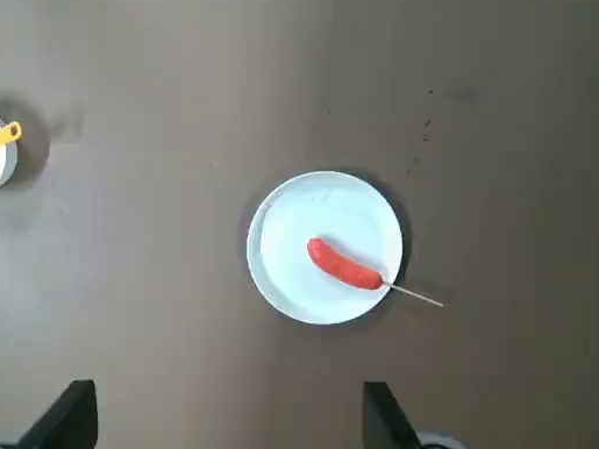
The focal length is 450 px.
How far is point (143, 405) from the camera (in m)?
0.582
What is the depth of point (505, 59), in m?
0.519
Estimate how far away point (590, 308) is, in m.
0.545
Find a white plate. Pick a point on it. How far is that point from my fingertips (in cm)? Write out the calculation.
Where the fingertips would meet: pixel (232, 385), depth ≈ 15.6 cm
White plate: pixel (334, 207), depth ≈ 54.1 cm
Ahead = object depth - fingertip depth = 54.1 - 15.6 = 38.5 cm
Right of the fingertips ≈ 10.1 cm
Down from the fingertips ≈ -7.9 cm
Straight-line distance = sqrt(ahead^2 + right^2 + down^2) = sqrt(38.5^2 + 10.1^2 + (-7.9)^2) = 40.6 cm
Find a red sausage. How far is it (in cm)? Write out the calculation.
Position in the image: (347, 271)
Opposite edges: (307, 246), (378, 287)
Size in pixels = sqrt((378 - 307)^2 + (287 - 246)^2) = 82 px
Actual size ≈ 9.6 cm
Distance from the camera = focal length * actual size / size in pixels = 450 * 9.6 / 82 = 52.7 cm
